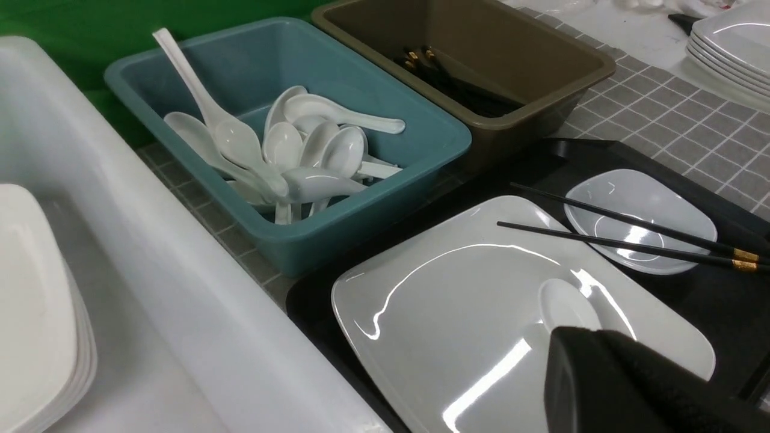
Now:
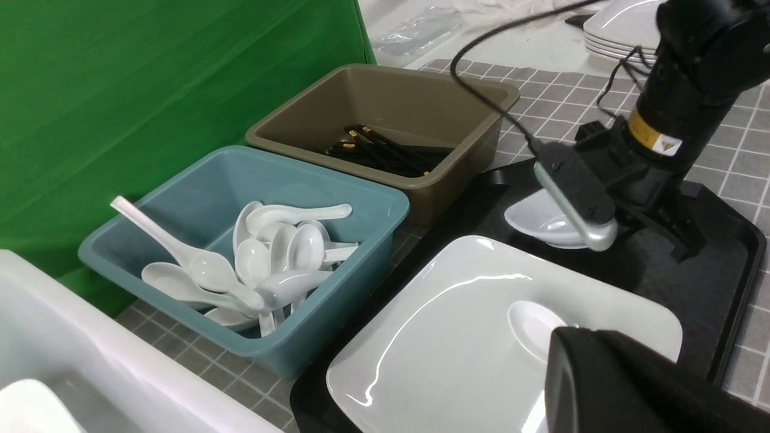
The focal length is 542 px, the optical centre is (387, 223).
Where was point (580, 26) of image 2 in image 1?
[685, 26]
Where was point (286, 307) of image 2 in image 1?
[306, 204]
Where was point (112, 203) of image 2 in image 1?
[154, 33]
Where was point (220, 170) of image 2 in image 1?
[275, 40]
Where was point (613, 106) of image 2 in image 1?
[696, 118]
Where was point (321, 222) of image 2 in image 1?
[364, 131]
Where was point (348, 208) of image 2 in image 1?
[401, 125]
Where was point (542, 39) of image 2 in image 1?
[641, 26]
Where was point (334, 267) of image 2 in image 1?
[367, 182]
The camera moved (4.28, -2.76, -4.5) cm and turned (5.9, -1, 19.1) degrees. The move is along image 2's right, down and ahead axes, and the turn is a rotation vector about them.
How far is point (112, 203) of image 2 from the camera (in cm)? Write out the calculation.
Match in image 1: (154, 33)
Lens distortion: small
With the camera's turn undone = (154, 33) rotated by (-5.9, 1, -19.1) degrees = (131, 175)
Disparity in y = 175 - 203 = -28 px
Pixels from centre = 175 - 223 = -48 px
Depth = (focal length · move down - pixels from centre · move ahead) / disparity = (542 · (-2.76) - (-48) · (-4.5)) / (-28) = (-1495.92 - 216) / (-28) = -1711.92 / (-28) = 61.1 cm
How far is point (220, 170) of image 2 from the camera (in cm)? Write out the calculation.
Match in image 1: (275, 40)
Lens distortion: small
With the camera's turn undone = (275, 40) rotated by (-5.9, 1, -19.1) degrees = (244, 143)
Disparity in y = 143 - 170 = -27 px
Pixels from centre = 143 - 223 = -80 px
Depth = (focal length · move down - pixels from centre · move ahead) / disparity = (542 · (-2.76) - (-80) · (-4.5)) / (-27) = (-1495.92 - 360) / (-27) = -1855.92 / (-27) = 68.7 cm
